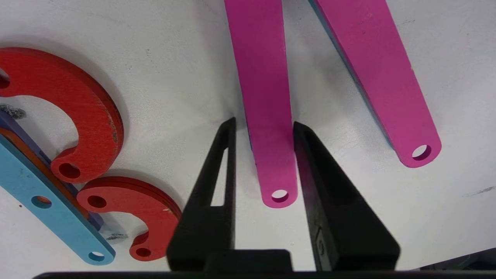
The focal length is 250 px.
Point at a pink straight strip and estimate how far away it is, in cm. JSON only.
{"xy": [254, 14], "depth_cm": 8.9}
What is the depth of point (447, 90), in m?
0.120
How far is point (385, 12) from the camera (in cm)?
9.1
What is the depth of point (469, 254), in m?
0.197
